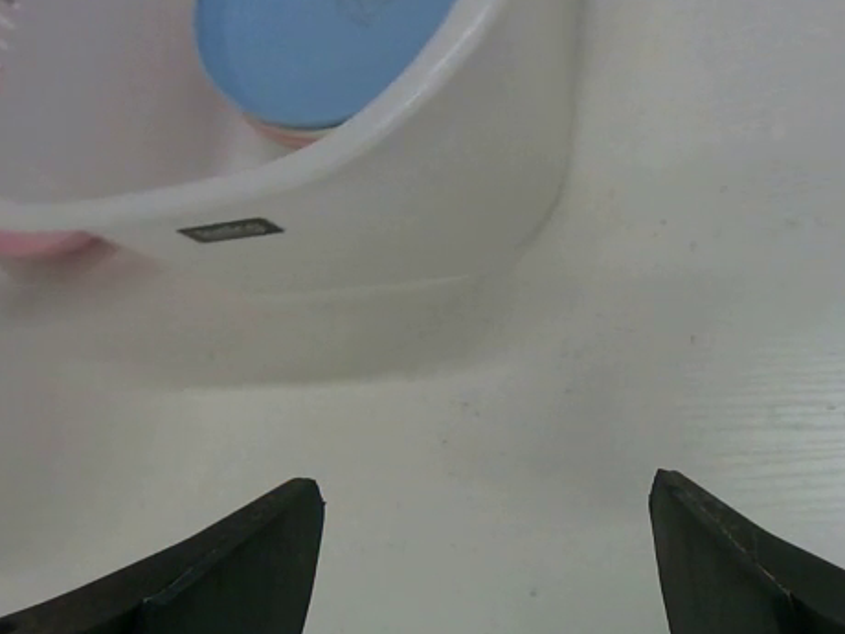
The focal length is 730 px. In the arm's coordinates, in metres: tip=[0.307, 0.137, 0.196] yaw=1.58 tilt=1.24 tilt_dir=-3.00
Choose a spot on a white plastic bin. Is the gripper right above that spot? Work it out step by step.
White plastic bin: at (76, 116)
Going straight down, the gripper lands at: (654, 569)
Gap right in the image ≈ -0.254 m
Gap up in the image ≈ 0.225 m
Image right, in the arm's axes = (cos(yaw), sin(yaw)) = (cos(1.58), sin(1.58)) = (-0.009, 1.000)
Image up, in the arm's axes = (-sin(yaw), cos(yaw)) = (-1.000, -0.009)
Move = gap right * image right + gap up * image up = -0.254 * (-0.009, 1.000) + 0.225 * (-1.000, -0.009) = (-0.223, -0.256) m
Target = tip + move = (0.307, 0.137) + (-0.223, -0.256) = (0.084, -0.119) m
Length of the move = sqrt((-0.223)^2 + (-0.256)^2) = 0.340 m
Lined up (within 0.02 m)? 0.340 >= 0.02, so no
